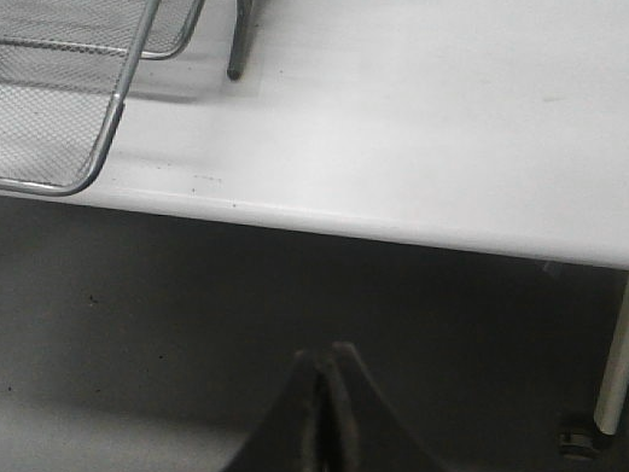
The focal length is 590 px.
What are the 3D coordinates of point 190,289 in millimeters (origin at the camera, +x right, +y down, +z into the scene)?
(-250, 107, 1198)

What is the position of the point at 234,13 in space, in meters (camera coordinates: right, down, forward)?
(-0.066, -0.184, 0.493)

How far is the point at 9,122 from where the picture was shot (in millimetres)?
450

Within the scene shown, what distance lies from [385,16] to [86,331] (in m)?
0.923

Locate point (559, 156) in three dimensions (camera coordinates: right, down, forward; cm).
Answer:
(17.6, -5.7, 42.9)

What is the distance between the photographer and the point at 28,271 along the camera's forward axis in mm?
1227

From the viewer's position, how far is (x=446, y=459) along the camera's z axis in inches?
40.95

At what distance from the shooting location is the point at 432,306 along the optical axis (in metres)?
1.162

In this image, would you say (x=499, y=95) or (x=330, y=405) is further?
(x=499, y=95)

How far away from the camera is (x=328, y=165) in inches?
16.85

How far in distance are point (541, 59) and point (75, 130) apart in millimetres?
362

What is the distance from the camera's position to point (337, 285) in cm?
118.9

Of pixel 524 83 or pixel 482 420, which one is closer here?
pixel 524 83

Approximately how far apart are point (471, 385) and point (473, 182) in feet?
2.507

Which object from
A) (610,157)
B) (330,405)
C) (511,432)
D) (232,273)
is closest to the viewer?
(330,405)

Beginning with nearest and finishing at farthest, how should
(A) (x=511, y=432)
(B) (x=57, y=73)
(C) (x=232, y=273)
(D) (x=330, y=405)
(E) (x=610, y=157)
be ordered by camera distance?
(D) (x=330, y=405)
(E) (x=610, y=157)
(B) (x=57, y=73)
(A) (x=511, y=432)
(C) (x=232, y=273)

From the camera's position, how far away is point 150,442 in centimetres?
107.5

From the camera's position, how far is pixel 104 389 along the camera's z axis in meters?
1.121

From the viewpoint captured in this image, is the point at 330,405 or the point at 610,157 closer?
the point at 330,405

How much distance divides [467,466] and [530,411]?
15.3 cm

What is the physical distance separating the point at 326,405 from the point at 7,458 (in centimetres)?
117.9

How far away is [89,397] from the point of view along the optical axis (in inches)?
43.88

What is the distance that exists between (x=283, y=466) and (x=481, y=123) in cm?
40.6
